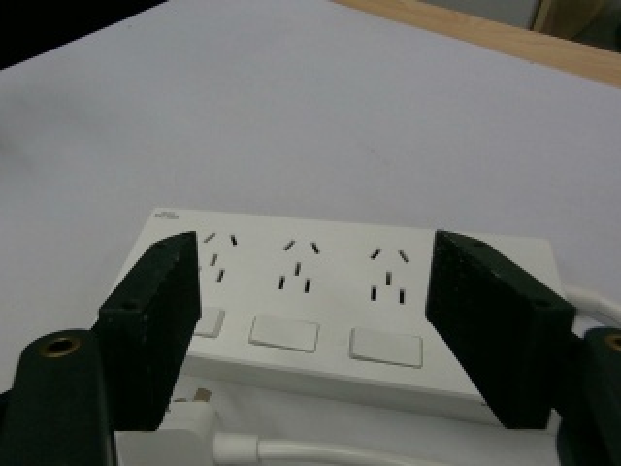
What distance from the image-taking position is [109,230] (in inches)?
10.38

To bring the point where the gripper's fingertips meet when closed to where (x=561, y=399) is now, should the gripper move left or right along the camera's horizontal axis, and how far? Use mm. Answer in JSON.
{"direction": "right", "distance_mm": 42}

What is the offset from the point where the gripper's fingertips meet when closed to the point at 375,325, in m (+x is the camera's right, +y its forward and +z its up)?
(0.028, 0.075, -0.034)

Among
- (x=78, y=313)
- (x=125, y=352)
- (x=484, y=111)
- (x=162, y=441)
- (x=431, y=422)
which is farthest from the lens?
(x=484, y=111)

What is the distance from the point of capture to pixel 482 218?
0.842ft

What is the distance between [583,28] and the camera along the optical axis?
5.273 feet

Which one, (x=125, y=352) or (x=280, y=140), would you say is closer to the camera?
(x=125, y=352)

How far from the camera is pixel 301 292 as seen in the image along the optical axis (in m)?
0.200

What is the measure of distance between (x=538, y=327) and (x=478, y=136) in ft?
0.857

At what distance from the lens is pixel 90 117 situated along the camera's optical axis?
0.352 m

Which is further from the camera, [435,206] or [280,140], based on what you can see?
[280,140]

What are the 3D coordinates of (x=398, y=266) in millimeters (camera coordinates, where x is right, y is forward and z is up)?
(42, 207, -16)

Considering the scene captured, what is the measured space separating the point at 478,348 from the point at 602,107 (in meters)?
0.315

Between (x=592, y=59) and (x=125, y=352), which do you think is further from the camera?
(x=592, y=59)

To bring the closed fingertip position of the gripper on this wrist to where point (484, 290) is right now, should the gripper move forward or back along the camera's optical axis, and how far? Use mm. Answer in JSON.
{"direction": "back", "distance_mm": 26}

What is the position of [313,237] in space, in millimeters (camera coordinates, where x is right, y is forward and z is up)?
(1, 221, -3)

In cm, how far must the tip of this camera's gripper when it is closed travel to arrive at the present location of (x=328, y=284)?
9.1

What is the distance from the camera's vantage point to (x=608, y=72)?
1.227ft

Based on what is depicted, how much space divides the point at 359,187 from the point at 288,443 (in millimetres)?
169

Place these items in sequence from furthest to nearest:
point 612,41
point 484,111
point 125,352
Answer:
point 612,41 → point 484,111 → point 125,352

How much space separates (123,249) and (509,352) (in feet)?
0.757

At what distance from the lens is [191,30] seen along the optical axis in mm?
453

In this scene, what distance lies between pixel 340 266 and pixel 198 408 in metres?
0.091

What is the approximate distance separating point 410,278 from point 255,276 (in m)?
0.074

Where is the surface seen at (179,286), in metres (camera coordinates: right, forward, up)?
(-0.028, 0.087, -0.011)

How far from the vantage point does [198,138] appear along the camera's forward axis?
0.323 metres

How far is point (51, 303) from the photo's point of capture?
0.229 m
